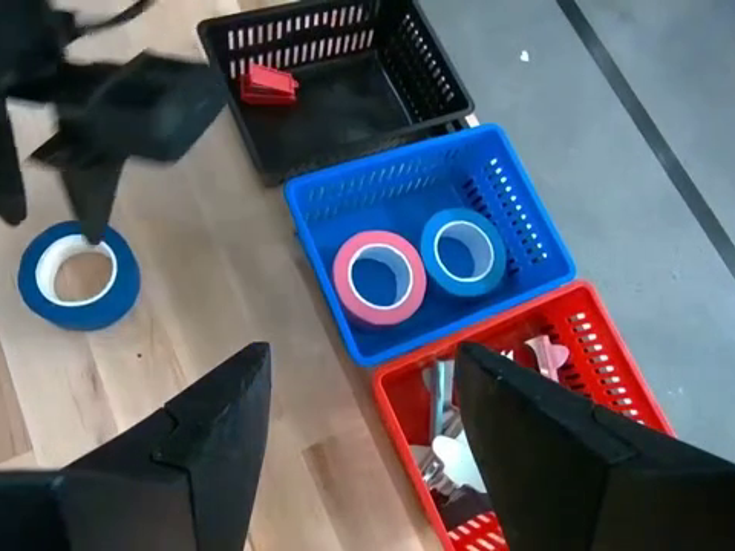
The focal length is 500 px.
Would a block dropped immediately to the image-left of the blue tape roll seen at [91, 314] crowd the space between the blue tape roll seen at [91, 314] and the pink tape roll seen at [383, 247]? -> No.
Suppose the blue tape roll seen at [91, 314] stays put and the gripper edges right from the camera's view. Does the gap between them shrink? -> No.
